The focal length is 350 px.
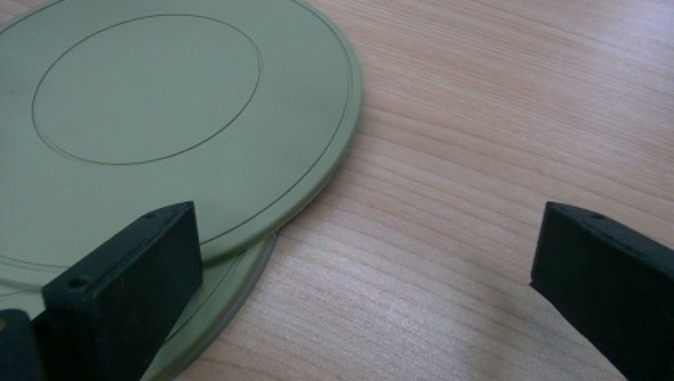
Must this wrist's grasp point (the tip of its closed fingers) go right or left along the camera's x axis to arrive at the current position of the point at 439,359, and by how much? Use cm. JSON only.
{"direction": "right", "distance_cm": 2.0}

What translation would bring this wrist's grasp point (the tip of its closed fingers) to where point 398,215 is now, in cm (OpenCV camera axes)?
(1.2, 0.2, 0.6)

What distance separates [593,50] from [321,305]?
0.174 meters

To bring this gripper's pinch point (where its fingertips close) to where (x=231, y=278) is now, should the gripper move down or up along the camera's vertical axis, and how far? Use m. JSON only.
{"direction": "down", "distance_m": 0.019}

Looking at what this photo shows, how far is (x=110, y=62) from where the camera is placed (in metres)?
0.130

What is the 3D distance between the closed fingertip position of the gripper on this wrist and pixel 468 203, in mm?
38

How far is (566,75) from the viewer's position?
154 mm

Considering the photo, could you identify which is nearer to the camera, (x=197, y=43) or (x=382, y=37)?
(x=197, y=43)

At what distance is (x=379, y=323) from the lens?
10.1cm

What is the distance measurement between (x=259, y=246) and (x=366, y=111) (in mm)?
71

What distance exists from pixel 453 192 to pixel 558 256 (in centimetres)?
5.0

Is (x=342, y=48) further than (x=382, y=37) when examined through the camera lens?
No

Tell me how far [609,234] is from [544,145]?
0.078 meters

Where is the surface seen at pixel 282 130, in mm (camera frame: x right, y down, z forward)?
(-19, -20, 119)

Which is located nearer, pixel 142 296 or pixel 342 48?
pixel 142 296

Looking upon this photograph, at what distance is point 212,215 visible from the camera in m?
0.096

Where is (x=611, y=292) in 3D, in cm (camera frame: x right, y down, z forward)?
(5.1, 1.9, 6.4)

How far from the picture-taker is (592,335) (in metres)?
0.068

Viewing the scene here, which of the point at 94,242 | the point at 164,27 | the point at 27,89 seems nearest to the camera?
the point at 94,242

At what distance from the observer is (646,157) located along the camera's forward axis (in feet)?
0.428

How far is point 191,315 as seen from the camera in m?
0.086

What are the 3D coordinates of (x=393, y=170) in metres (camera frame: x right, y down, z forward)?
(0.021, -0.007, 0.127)

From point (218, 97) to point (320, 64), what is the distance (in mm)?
40

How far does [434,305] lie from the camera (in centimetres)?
10.3

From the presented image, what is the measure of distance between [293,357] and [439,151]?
8.8 cm

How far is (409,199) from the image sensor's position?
121 millimetres

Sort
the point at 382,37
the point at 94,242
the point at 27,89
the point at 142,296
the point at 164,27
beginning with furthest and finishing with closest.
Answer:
the point at 382,37 → the point at 164,27 → the point at 27,89 → the point at 94,242 → the point at 142,296
